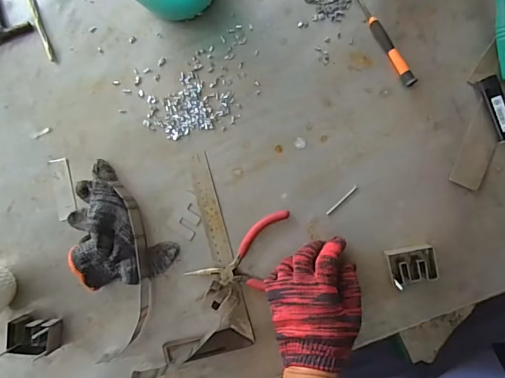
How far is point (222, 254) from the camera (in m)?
0.505
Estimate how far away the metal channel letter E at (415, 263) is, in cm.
49.3
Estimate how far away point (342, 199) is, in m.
0.510
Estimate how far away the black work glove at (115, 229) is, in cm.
50.8
